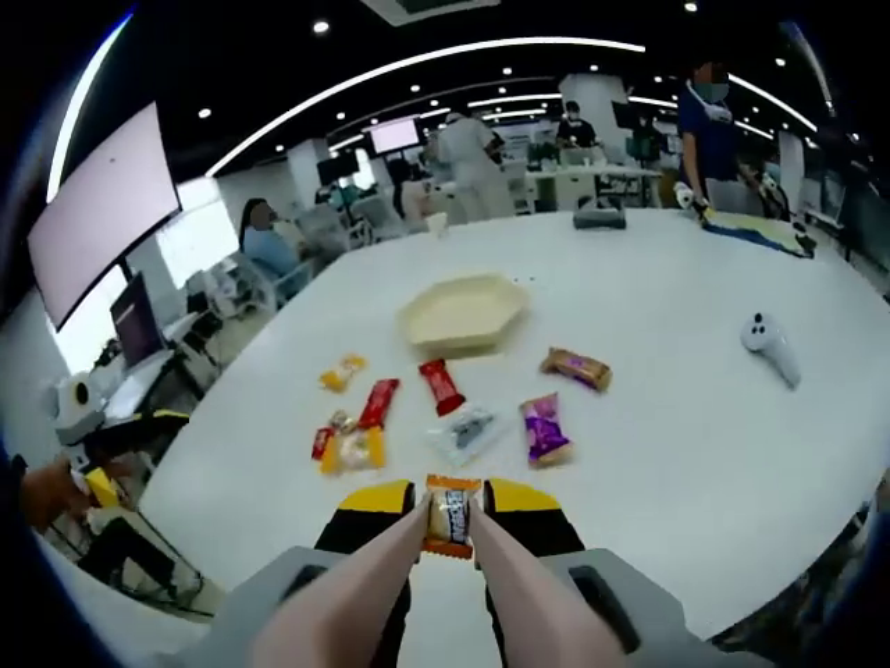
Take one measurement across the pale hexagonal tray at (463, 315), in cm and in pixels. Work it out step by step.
Real size ≈ 20.4 cm
Edges: (399, 328), (527, 304)
Size in pixels = √((527 − 399)² + (328 − 304)²) = 130 px
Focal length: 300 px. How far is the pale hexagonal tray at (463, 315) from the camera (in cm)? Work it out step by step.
Depth = focal length × real size / size in pixels = 300 × 20.4 / 130 = 47.1 cm
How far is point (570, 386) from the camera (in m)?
0.316
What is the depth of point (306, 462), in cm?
30.8
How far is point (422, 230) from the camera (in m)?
2.330
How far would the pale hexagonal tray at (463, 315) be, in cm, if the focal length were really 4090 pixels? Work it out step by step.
Depth = focal length × real size / size in pixels = 4090 × 20.4 / 130 = 641.8 cm
